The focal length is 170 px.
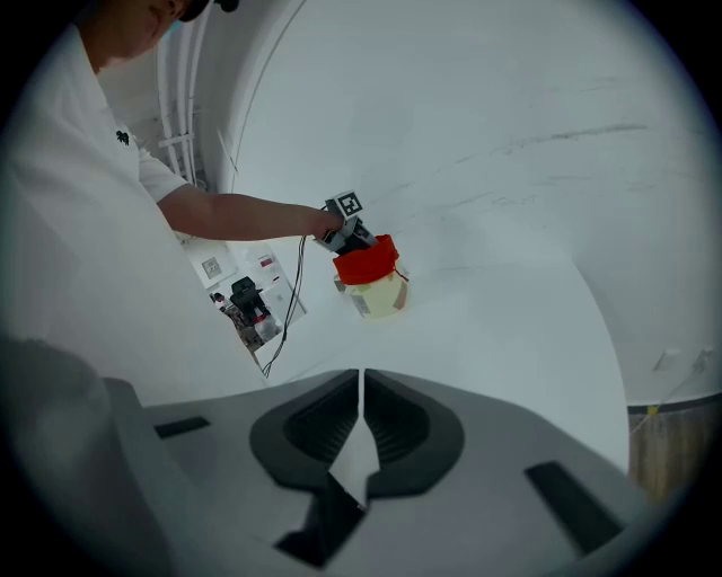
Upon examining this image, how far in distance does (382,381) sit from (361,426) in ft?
0.660

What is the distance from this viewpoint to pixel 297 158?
0.725 meters

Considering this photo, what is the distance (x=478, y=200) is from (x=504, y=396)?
463mm

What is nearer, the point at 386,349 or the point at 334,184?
the point at 386,349

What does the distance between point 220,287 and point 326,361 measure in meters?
5.351

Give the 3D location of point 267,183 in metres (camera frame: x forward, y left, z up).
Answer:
(1.031, 0.664, 0.757)

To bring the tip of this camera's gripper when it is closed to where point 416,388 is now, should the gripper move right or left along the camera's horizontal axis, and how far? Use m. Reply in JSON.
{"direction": "right", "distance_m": 0.035}

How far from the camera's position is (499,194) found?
0.338 metres

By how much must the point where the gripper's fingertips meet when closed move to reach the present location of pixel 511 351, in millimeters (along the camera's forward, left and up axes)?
(99, -244, -46)

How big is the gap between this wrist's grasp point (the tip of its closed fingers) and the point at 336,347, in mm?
341

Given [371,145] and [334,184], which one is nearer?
[371,145]

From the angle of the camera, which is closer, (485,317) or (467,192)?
(485,317)

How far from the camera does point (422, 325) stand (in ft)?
1.192

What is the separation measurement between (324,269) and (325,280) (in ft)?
0.300

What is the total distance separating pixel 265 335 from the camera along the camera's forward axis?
2115mm

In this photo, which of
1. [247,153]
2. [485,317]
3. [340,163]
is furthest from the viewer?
[247,153]

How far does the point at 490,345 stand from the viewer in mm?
236

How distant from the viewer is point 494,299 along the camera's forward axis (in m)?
0.320

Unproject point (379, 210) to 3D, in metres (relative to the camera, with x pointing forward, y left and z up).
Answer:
(0.607, -0.074, 0.293)

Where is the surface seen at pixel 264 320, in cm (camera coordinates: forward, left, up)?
(212.7, 129.9, -44.9)

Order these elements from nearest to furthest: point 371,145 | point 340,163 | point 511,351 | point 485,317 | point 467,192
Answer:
point 511,351 → point 485,317 → point 467,192 → point 371,145 → point 340,163

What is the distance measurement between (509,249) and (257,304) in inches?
114.71

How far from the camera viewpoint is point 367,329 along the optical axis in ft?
1.457

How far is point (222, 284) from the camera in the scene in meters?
4.111

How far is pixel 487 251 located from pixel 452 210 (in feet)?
0.535

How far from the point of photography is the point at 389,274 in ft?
1.386

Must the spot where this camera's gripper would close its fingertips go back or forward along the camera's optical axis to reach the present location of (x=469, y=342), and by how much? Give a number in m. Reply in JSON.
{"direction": "forward", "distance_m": 0.158}
